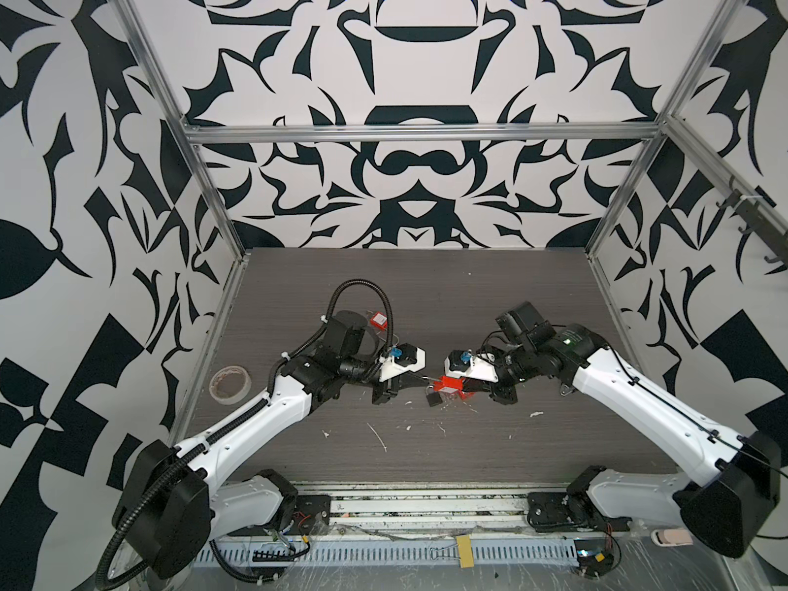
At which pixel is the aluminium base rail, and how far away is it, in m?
(318, 529), 0.732 m
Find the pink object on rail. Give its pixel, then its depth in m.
(669, 537), 0.702 m
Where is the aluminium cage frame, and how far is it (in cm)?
(659, 128), 93.9 cm
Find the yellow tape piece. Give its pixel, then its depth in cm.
(467, 560), 69.6 cm
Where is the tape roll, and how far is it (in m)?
(247, 381), 0.927 m
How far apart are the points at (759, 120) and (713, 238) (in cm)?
23.3
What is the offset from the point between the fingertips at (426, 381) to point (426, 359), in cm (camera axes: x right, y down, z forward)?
-0.7, -6.1, -8.9
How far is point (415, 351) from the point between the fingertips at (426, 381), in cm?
12.4
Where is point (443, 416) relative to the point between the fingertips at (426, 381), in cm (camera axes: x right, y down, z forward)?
5.0, 12.3, 16.3
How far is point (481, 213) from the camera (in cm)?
119.1
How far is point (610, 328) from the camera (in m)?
1.078
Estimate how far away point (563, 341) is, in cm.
55.0
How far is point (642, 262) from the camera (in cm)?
104.6
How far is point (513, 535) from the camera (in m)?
0.732
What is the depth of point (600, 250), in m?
1.264
